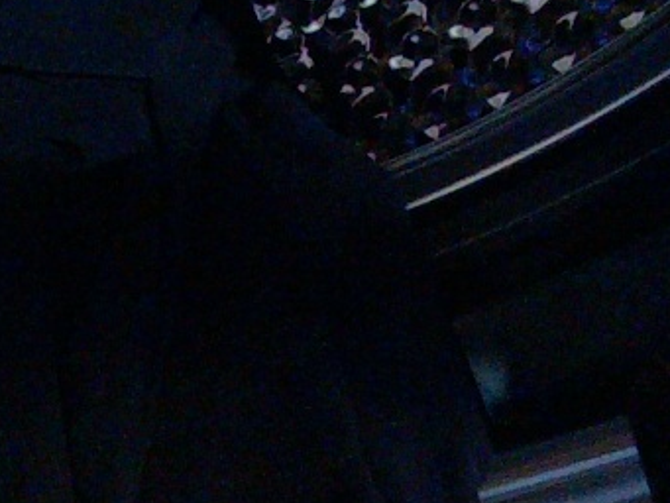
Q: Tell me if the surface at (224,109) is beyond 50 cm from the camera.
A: no
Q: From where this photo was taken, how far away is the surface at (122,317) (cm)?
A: 20.3 cm.
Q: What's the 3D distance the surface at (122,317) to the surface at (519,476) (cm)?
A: My estimate is 11.5 cm.
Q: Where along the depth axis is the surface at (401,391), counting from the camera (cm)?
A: It's roughly 21.5 cm from the lens.
